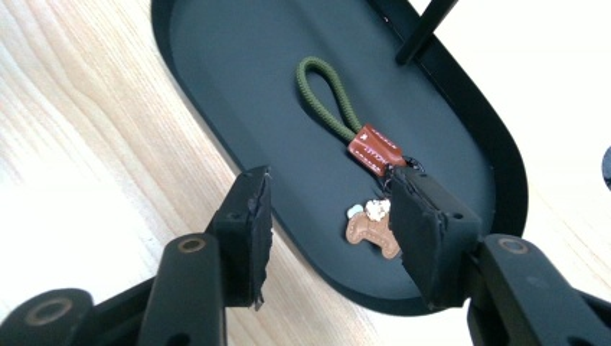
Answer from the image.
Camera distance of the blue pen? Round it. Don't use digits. blue pen not found
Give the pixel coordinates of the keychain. (375, 150)
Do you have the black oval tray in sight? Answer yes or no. yes
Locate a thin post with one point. (425, 28)
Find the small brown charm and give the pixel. (372, 229)
